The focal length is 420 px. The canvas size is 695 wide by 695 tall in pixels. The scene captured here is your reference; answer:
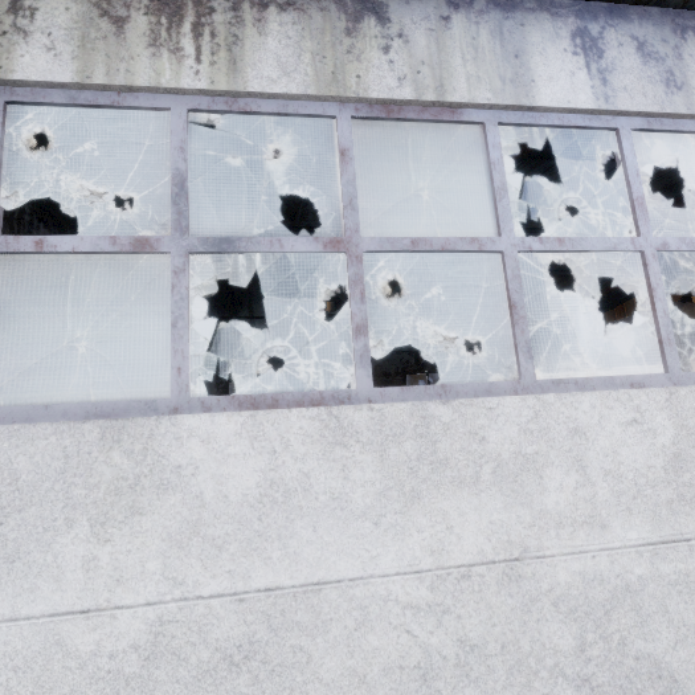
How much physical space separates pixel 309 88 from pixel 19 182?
4238 millimetres

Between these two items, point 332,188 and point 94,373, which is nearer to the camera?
point 332,188

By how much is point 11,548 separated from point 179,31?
327 centimetres

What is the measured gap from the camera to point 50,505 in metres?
2.12

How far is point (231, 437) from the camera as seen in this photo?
7.74 ft

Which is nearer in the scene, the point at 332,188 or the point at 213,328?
the point at 332,188

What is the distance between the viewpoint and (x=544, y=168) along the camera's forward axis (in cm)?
632

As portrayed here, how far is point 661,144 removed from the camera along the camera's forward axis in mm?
5885

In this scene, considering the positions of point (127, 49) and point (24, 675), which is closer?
point (24, 675)

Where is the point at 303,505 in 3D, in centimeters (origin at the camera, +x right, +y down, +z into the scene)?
(-25, 89, 237)

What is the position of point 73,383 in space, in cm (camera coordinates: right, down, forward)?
(-413, 54, 615)

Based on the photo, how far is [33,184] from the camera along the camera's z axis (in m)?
5.26

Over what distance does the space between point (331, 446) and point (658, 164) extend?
6.92 m

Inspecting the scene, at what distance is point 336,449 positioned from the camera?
246 cm

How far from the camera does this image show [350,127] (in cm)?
295

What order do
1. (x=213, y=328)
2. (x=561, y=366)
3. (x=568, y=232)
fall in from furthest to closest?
(x=561, y=366), (x=213, y=328), (x=568, y=232)

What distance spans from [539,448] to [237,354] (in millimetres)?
16314

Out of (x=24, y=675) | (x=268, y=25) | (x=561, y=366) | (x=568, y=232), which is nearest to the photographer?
(x=24, y=675)

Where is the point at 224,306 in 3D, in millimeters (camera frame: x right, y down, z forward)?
(-3827, -1259, 12885)

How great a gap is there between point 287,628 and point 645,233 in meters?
3.56

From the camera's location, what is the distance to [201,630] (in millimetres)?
2151

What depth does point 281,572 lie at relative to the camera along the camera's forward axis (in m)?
2.28

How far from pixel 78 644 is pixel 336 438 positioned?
1650 millimetres
